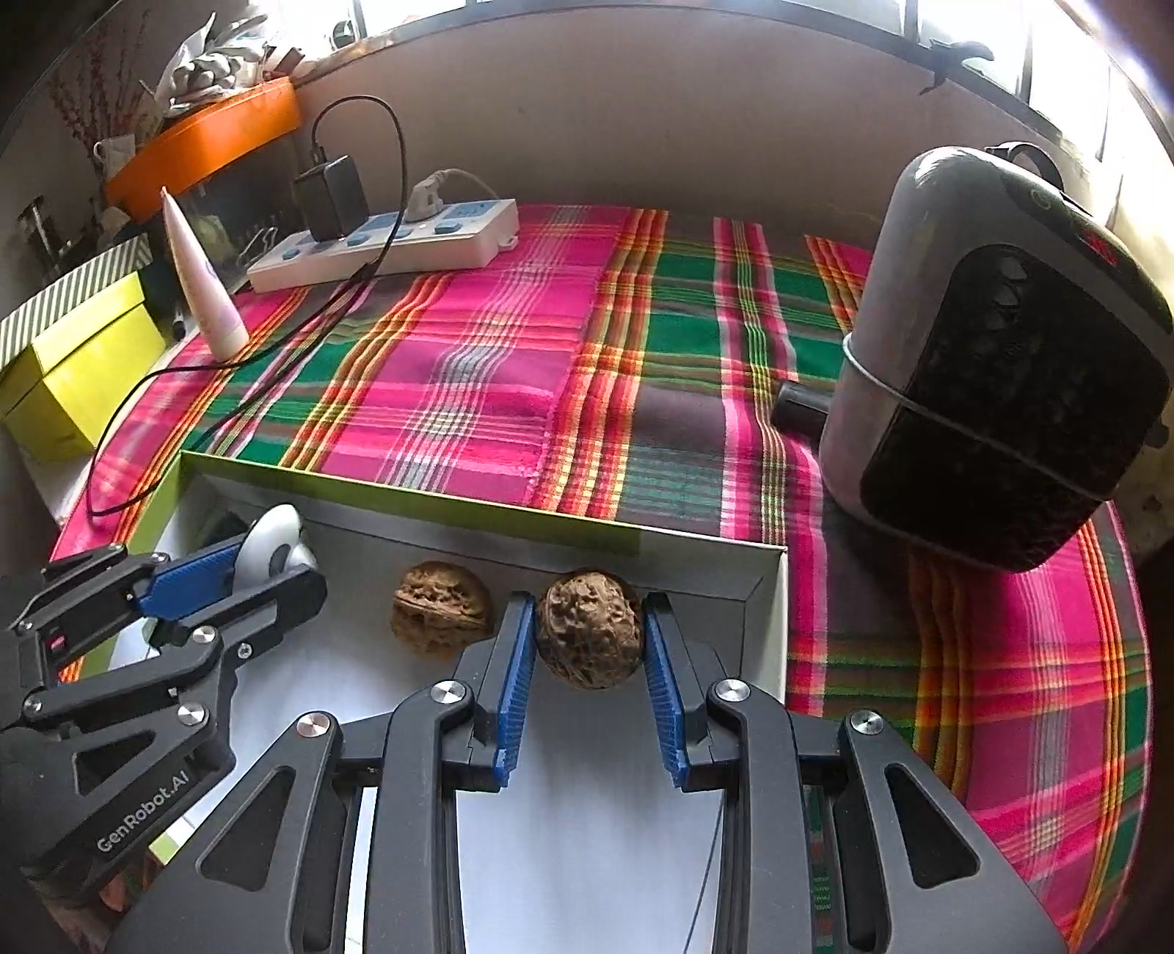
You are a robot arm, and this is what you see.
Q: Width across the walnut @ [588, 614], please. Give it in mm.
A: 25mm
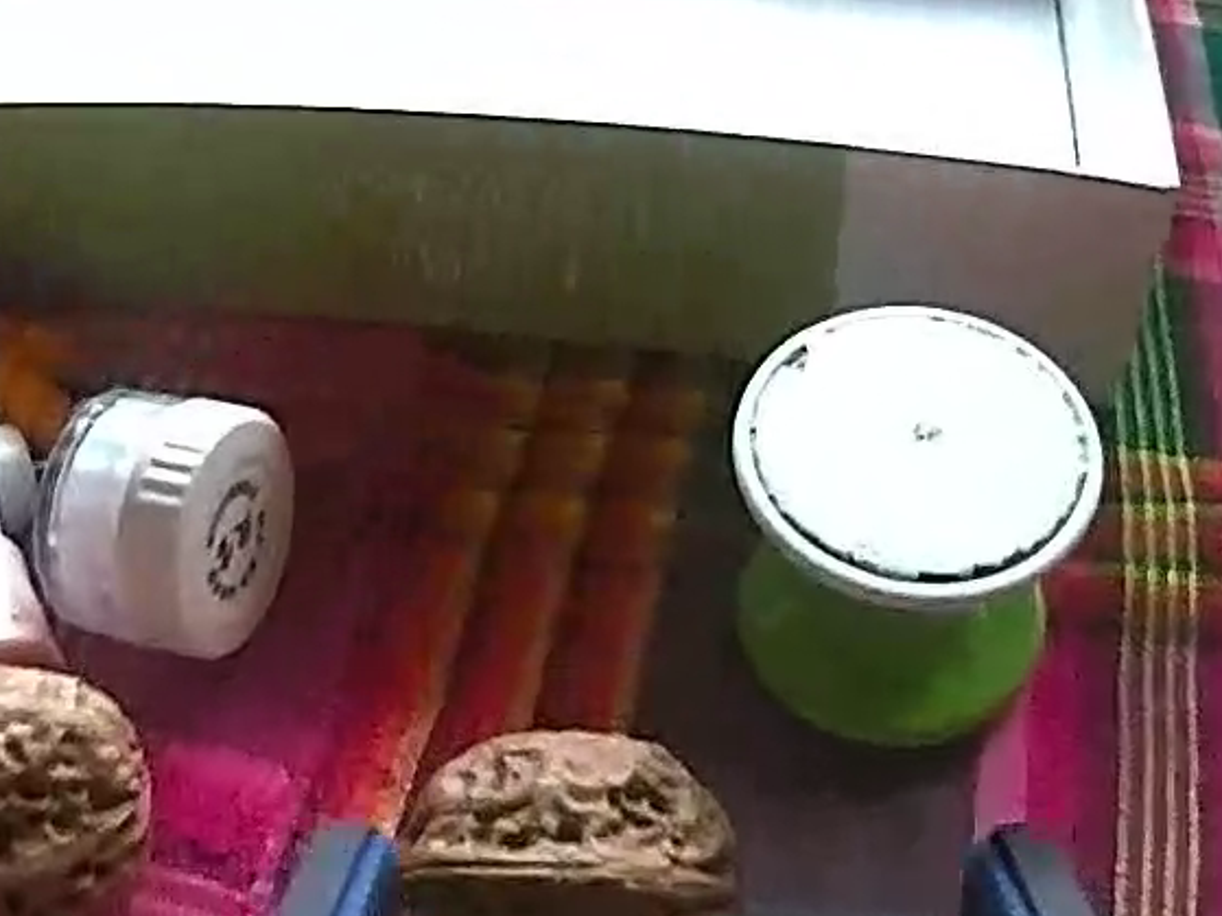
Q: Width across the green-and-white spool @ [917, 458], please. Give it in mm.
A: 29mm
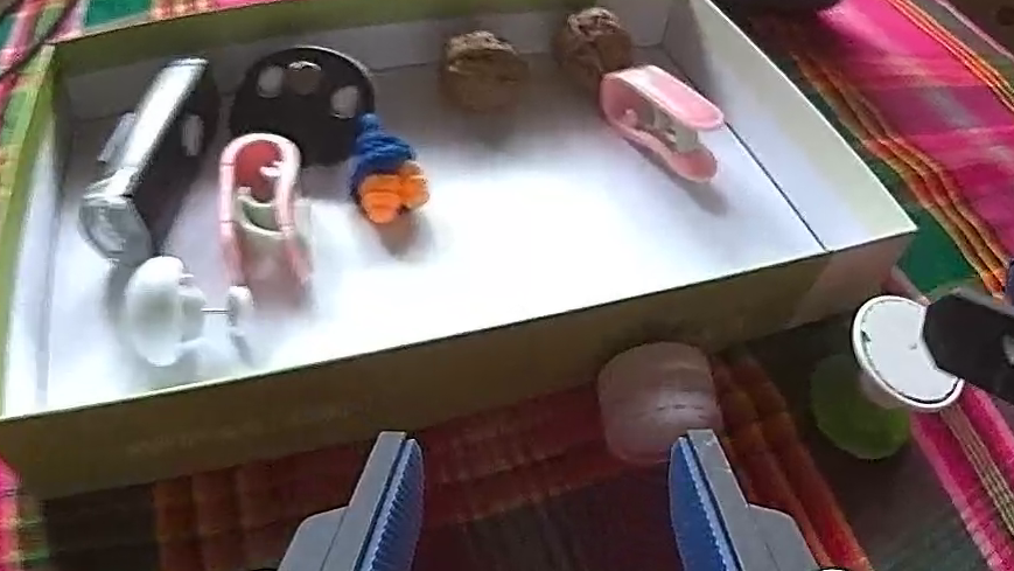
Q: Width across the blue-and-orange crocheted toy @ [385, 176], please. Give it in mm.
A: 20mm
